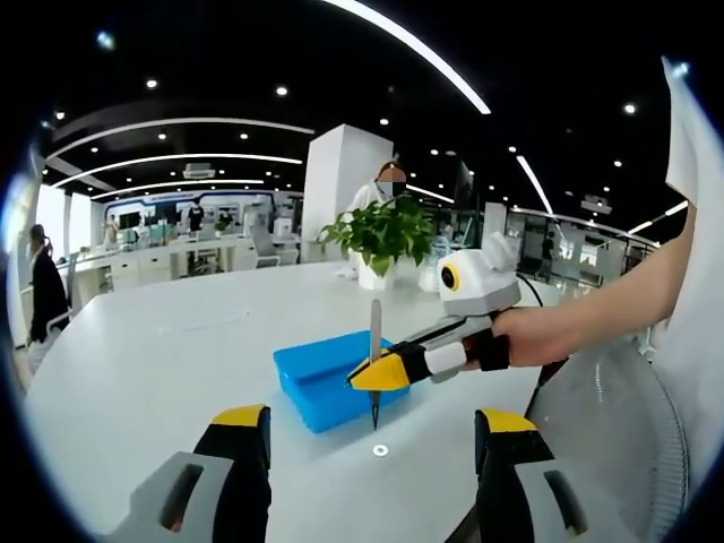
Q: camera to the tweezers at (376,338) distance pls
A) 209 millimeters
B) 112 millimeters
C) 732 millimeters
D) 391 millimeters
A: A
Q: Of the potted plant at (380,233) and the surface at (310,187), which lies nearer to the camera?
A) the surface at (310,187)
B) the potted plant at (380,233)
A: B
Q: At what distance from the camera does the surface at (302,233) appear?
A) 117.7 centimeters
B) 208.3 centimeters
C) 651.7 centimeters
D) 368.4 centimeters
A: D
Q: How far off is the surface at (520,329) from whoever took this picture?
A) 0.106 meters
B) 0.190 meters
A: B
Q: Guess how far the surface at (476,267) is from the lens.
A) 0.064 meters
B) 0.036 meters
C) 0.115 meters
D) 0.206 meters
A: D
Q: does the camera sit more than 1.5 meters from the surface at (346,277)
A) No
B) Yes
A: A
